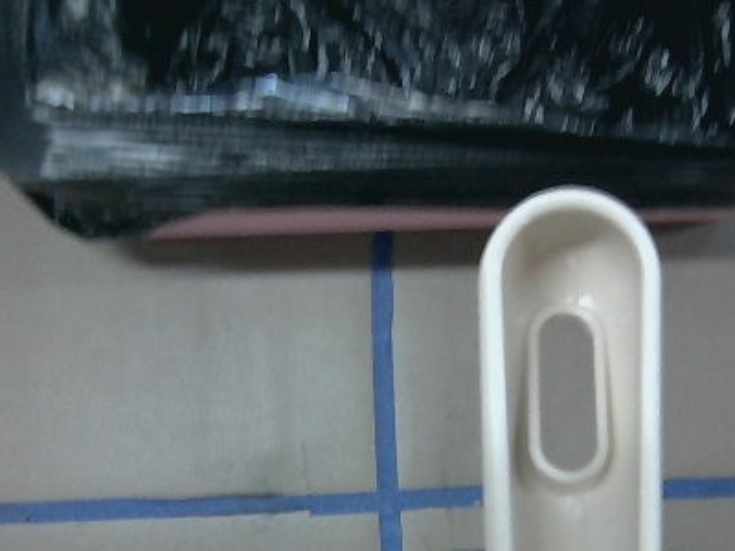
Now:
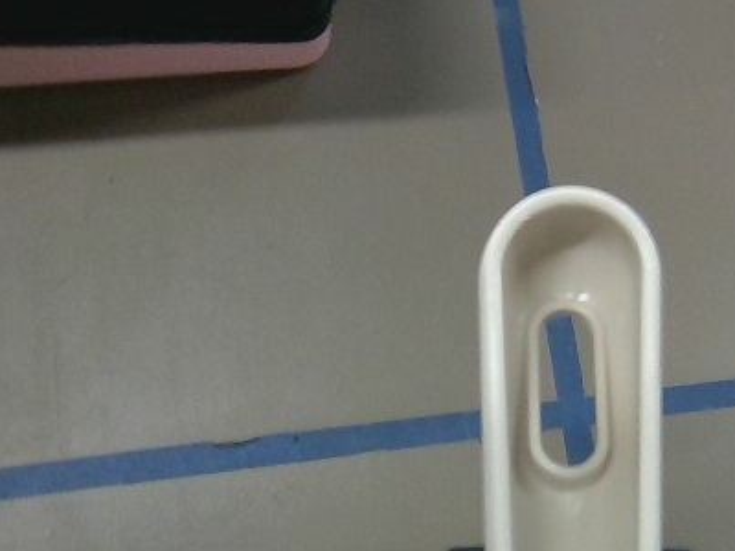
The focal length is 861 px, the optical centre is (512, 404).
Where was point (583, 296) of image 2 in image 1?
moved
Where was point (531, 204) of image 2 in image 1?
moved
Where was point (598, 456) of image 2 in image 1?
moved
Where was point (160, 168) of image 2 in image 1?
hidden
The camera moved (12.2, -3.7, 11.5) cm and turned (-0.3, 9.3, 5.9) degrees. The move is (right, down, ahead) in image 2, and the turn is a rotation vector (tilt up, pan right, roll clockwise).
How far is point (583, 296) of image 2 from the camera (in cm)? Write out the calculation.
In image 1: it moved, so can't triangulate
Depth ~ 16.6 cm
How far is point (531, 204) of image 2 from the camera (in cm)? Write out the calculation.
In image 1: it moved, so can't triangulate
Depth ~ 14.8 cm
